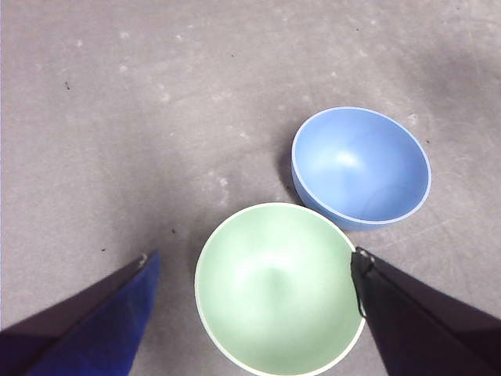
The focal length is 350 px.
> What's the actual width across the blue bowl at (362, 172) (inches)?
Width-wise, the blue bowl at (362, 172) comes in at 5.7 inches.
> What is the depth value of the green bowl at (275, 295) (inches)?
The green bowl at (275, 295) lies at roughly 14.3 inches from the camera.
